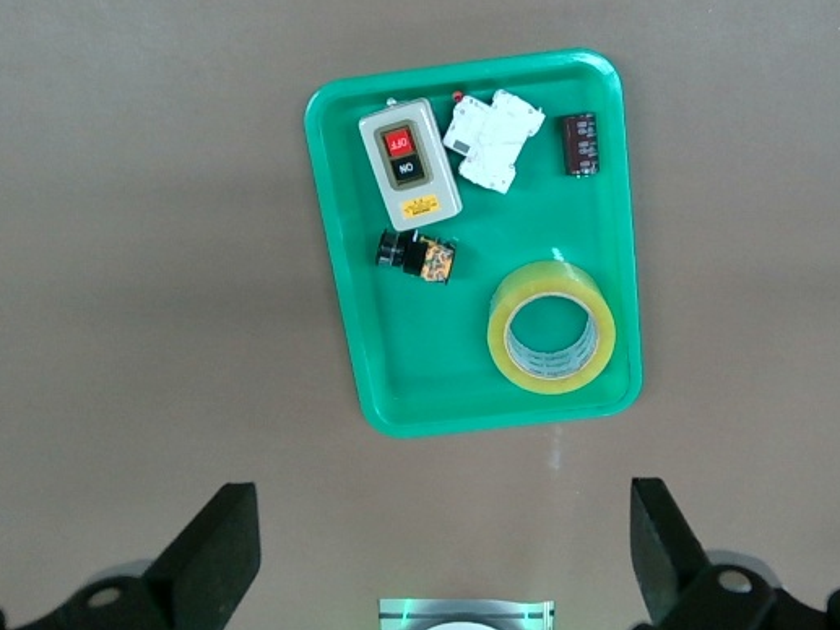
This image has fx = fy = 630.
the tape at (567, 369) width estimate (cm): 11.0
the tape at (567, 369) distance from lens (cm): 56.6
